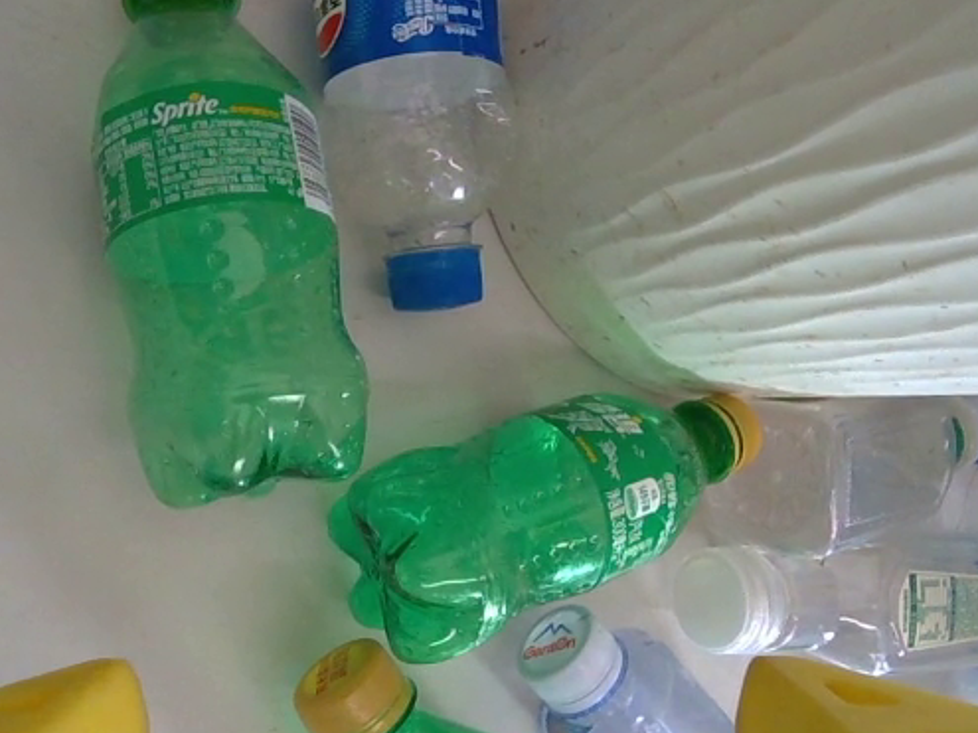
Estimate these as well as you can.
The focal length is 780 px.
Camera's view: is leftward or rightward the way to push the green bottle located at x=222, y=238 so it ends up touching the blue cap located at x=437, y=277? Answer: rightward
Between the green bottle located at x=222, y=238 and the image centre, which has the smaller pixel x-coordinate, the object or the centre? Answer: the object
